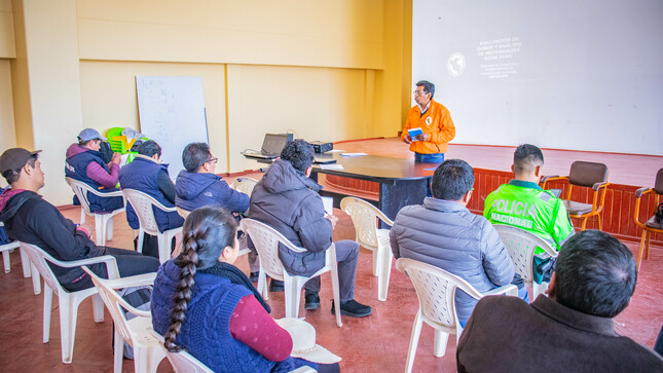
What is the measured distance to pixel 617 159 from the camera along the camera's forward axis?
758 cm

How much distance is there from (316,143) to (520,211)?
337 cm

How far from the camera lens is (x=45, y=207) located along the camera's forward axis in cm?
282

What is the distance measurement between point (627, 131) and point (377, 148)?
4.31 metres

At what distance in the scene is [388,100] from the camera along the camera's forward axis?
12453 millimetres

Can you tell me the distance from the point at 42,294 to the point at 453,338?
9.91ft

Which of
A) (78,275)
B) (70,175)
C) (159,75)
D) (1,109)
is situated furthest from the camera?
(159,75)

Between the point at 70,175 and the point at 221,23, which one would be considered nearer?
the point at 70,175

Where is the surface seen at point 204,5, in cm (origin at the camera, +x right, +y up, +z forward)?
(-199, 282, 811)

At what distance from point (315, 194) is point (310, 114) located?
25.6 feet

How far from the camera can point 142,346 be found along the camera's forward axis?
2270 mm

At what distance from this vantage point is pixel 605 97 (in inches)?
319

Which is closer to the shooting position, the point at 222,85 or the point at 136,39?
the point at 136,39

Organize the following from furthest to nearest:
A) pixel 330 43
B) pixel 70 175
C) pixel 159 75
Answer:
pixel 330 43 → pixel 159 75 → pixel 70 175

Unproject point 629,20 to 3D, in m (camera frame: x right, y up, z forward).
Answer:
(4.40, 2.46, 7.68)

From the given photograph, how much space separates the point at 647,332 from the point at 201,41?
7.08 meters

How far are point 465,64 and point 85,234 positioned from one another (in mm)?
7783

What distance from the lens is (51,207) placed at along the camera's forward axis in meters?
2.85

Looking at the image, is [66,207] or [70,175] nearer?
[70,175]

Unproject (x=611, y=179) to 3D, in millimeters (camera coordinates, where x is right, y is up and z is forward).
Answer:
(3186, 82, 5926)

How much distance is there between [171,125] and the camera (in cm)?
805

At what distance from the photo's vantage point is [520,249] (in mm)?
2979

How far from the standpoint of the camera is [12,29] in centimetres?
645
